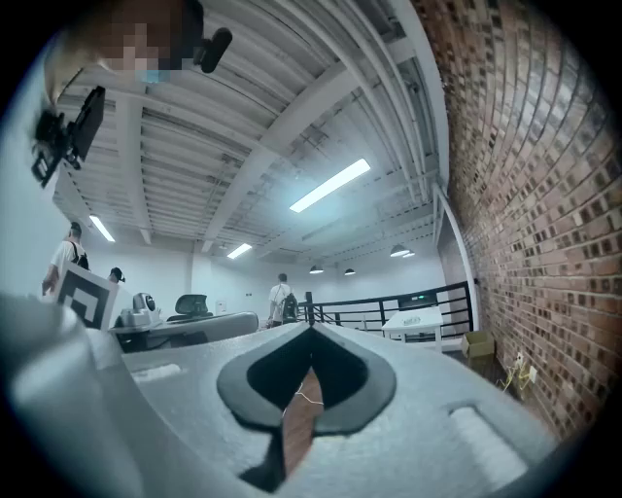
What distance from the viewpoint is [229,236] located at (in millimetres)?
4026

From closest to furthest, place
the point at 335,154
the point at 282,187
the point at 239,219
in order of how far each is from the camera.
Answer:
the point at 335,154
the point at 282,187
the point at 239,219

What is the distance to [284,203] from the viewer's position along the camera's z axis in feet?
9.614

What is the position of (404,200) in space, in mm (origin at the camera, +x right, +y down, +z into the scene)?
(1991, -1045, 2775)

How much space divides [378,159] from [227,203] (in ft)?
8.309

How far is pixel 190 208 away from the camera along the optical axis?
244.5 cm

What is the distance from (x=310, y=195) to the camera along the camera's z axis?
1822 millimetres

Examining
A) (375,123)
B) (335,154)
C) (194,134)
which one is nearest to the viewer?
(194,134)

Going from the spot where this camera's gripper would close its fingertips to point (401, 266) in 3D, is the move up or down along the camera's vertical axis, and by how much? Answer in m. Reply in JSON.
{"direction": "down", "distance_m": 0.692}

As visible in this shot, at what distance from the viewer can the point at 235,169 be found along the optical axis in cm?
186.8

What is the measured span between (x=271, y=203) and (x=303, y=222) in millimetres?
1068

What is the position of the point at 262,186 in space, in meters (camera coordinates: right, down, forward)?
(-0.856, -1.091, 2.352)

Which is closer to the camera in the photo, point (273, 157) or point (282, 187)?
point (273, 157)

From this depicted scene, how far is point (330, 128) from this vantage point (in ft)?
4.904

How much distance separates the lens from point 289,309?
8.039 ft

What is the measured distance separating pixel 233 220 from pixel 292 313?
250.0 centimetres

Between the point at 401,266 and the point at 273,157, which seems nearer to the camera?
the point at 273,157

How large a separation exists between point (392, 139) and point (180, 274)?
17.710 feet

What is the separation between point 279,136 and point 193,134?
3.518 ft

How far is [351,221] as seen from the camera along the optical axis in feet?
11.856

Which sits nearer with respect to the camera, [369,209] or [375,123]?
[375,123]

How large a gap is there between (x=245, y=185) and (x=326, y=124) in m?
1.289

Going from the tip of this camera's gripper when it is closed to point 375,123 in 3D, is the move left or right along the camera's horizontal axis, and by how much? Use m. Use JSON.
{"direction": "right", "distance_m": 0.799}

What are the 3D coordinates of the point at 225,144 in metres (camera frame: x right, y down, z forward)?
(-1.083, -1.315, 1.450)

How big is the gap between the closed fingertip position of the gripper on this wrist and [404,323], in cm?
166.2

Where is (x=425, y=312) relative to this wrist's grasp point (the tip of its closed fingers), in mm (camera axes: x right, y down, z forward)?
(1439, 752, 1400)

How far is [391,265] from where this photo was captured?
20.371 ft
